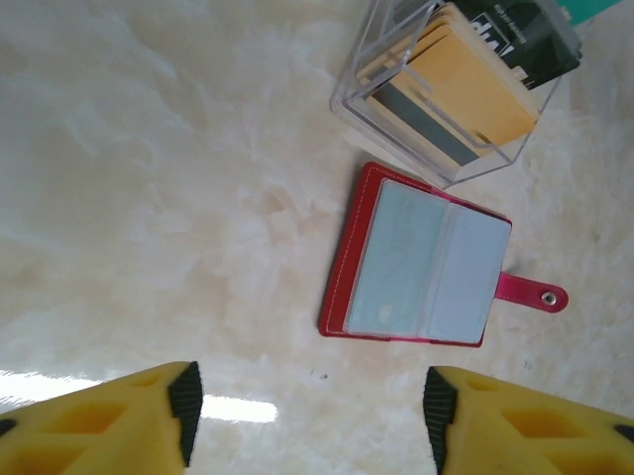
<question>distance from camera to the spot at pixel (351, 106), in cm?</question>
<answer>About 21.4 cm.</answer>
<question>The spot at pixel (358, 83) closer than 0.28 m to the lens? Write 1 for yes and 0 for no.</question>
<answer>1</answer>
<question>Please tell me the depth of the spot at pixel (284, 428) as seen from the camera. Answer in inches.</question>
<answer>About 8.9 in.</answer>
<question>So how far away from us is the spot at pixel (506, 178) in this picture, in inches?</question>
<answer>About 11.9 in.</answer>
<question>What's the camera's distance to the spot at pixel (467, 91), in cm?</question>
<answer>About 20.2 cm.</answer>
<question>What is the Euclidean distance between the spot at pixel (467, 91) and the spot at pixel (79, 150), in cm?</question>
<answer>About 18.6 cm.</answer>
